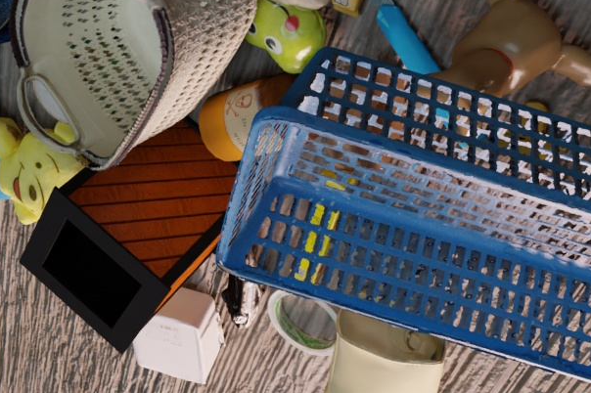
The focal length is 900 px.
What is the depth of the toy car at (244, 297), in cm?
97.7
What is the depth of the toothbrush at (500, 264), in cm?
81.3
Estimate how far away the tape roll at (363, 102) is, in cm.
74.7
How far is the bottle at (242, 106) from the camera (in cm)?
80.9
